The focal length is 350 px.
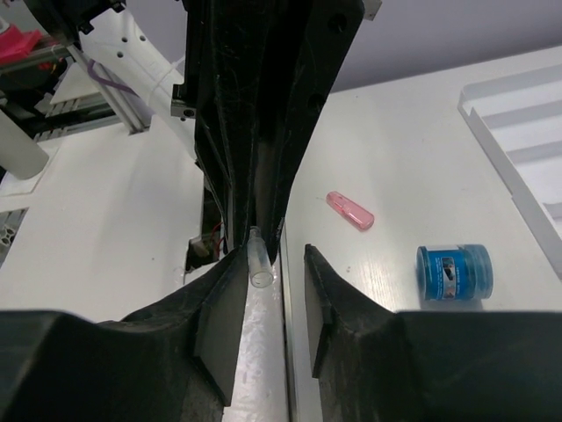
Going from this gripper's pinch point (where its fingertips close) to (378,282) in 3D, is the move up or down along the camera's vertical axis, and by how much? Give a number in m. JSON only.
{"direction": "down", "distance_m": 0.078}

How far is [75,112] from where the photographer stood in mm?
867

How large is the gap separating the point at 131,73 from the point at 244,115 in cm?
34.5

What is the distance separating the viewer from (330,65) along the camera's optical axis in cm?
14.3

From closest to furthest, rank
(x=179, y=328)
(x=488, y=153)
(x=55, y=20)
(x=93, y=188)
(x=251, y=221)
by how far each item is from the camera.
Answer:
(x=179, y=328) < (x=251, y=221) < (x=55, y=20) < (x=488, y=153) < (x=93, y=188)

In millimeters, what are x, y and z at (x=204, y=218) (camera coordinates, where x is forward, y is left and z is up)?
(576, 141, -17)

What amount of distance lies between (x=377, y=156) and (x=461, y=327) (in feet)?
1.869

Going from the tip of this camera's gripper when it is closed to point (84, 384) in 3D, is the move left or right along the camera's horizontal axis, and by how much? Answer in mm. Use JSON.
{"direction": "left", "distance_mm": 16}

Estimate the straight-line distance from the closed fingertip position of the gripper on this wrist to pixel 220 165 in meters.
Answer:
0.055

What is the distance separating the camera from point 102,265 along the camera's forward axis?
564 millimetres

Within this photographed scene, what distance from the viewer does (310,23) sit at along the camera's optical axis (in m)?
0.131

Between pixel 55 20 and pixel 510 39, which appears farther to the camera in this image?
pixel 510 39

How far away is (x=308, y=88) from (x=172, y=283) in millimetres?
444

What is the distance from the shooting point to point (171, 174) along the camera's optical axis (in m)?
0.653

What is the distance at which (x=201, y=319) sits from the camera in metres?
0.075

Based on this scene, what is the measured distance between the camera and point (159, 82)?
0.421 metres

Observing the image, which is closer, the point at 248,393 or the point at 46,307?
the point at 248,393

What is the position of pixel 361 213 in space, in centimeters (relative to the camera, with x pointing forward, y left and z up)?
(50.9, -10.7, -0.7)

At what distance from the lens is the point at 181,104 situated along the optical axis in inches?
7.40

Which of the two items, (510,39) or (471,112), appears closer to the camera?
(471,112)

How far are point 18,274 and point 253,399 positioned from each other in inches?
18.77

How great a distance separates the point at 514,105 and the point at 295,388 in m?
0.566

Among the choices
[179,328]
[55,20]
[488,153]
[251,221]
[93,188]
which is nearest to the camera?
[179,328]

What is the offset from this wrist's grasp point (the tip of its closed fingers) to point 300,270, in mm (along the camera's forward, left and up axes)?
(336, -23, -68)

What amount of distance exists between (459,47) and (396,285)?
0.527 metres

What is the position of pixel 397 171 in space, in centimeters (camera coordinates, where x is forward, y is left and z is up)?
(55.2, -17.4, 5.9)

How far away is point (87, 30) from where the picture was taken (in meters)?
0.389
